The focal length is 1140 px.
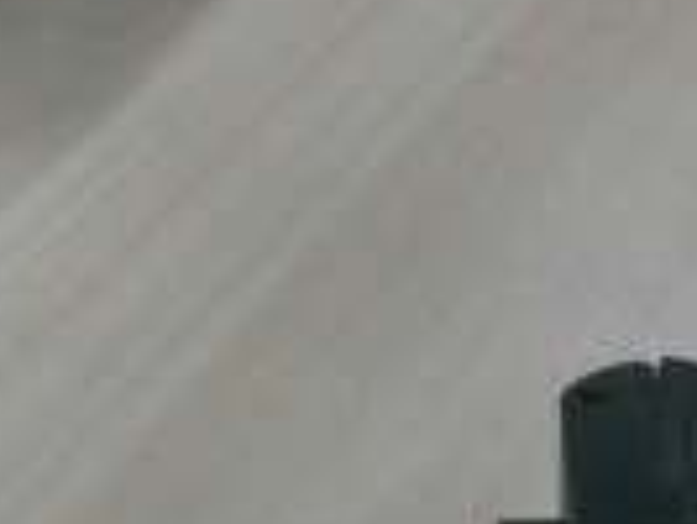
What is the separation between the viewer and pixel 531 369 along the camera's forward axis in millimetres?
143

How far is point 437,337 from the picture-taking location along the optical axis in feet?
0.488

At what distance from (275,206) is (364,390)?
3.2cm

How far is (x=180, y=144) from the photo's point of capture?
17.5 cm

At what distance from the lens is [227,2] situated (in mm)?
187

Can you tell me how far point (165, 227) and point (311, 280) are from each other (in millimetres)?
24

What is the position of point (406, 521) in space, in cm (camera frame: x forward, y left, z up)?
(13.7, -0.7, -3.1)

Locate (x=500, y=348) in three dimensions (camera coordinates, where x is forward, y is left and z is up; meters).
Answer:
(0.146, -0.020, -0.011)

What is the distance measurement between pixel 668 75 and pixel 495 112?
0.025 meters

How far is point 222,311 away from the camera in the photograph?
0.158 m

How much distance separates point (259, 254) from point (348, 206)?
0.045ft

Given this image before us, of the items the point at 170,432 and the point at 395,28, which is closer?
the point at 170,432

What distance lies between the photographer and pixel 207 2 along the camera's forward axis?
0.618 ft

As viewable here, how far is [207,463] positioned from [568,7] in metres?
0.085

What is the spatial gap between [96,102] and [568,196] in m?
0.073

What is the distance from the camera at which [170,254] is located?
16.5cm

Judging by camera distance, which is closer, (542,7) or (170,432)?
(170,432)

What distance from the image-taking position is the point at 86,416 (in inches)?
6.09

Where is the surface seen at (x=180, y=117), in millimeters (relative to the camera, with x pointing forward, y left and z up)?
(177, 24, 21)

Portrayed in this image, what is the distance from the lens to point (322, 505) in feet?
0.461
